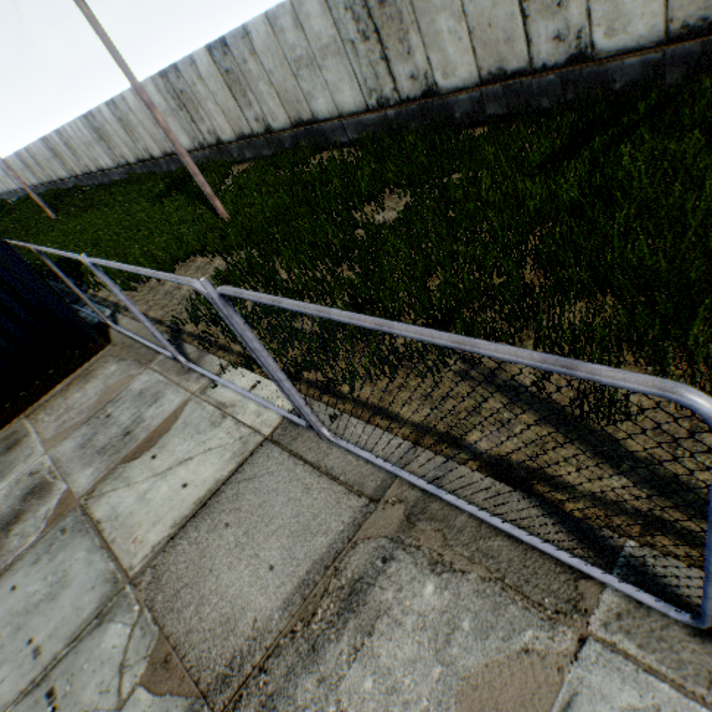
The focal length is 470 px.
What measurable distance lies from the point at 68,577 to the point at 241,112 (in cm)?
1592

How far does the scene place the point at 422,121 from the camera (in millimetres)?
11997

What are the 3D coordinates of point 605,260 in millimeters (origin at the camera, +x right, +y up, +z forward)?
(2693, 1020, 4881)

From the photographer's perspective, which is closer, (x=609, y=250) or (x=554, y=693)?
(x=554, y=693)

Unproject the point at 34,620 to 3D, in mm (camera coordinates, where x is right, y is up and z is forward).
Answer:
(-3412, -2836, 5228)

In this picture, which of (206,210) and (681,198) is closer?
(681,198)

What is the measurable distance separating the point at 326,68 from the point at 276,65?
6.82ft

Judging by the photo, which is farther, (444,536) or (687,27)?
(687,27)

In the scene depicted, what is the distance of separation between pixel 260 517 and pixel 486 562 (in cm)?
240

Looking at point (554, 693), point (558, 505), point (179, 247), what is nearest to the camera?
point (554, 693)

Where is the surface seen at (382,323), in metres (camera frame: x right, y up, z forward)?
(0.15, 0.17, 2.46)

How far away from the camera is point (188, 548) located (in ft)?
16.4

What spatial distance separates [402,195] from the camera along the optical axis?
9.99 m

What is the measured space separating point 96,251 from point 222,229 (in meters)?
6.31

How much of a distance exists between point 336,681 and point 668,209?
19.7 feet

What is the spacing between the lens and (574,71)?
880cm

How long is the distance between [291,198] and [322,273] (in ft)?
14.3

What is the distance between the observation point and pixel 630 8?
7.63 metres

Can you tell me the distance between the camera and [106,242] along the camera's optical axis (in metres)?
16.9

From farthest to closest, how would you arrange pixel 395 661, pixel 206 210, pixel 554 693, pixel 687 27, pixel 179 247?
1. pixel 206 210
2. pixel 179 247
3. pixel 687 27
4. pixel 395 661
5. pixel 554 693

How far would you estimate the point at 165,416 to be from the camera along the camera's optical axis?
283 inches

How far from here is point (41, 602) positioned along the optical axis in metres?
5.38

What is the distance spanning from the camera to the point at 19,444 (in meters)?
8.63
